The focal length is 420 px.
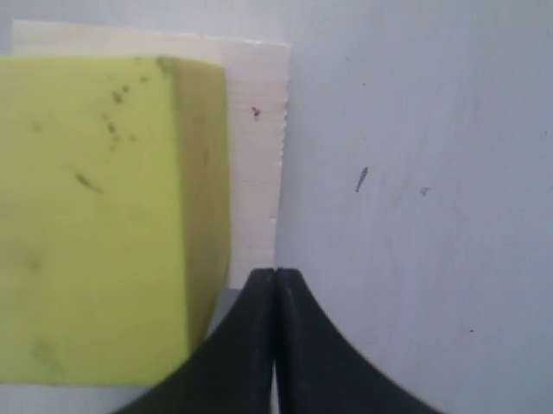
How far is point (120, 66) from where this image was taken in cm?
6.7

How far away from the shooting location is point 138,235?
7.4 cm

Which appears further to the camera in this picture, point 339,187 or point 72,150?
point 339,187

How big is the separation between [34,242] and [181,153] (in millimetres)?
29

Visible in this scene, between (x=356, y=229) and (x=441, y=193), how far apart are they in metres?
0.046

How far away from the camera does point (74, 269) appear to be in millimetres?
75

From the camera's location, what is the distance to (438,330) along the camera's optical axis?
234 mm

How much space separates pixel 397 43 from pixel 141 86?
159 mm

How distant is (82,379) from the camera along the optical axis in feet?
0.261

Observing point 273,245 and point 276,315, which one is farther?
point 273,245

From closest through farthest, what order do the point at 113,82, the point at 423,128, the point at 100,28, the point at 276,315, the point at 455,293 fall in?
the point at 113,82 < the point at 276,315 < the point at 100,28 < the point at 423,128 < the point at 455,293

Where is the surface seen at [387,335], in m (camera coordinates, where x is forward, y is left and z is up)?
(0.235, -0.062, -0.081)

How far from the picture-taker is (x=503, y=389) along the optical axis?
244 millimetres

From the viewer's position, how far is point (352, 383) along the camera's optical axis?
66 millimetres

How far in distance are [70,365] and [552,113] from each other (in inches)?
8.72

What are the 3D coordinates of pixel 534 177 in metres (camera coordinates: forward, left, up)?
(0.212, -0.128, 0.005)

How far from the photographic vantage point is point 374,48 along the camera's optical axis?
197 millimetres

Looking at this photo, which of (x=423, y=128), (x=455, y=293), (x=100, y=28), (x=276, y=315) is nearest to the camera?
(x=276, y=315)

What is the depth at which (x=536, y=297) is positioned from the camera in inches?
9.01

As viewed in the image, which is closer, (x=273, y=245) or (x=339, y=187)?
(x=273, y=245)

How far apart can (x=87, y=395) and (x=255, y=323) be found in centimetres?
21.0

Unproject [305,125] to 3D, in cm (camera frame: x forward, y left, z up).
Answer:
(20.6, -1.5, 3.0)
